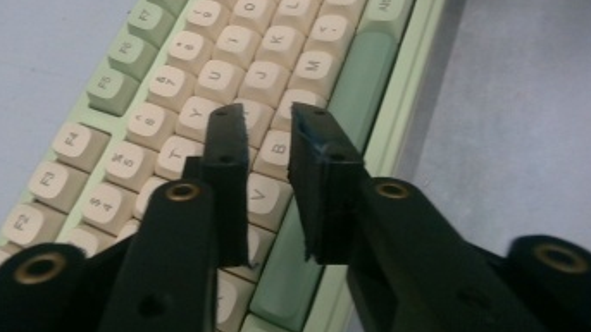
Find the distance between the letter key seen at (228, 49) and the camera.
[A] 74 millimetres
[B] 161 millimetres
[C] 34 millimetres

[B] 161 millimetres

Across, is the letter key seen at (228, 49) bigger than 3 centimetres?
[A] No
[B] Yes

[A] No

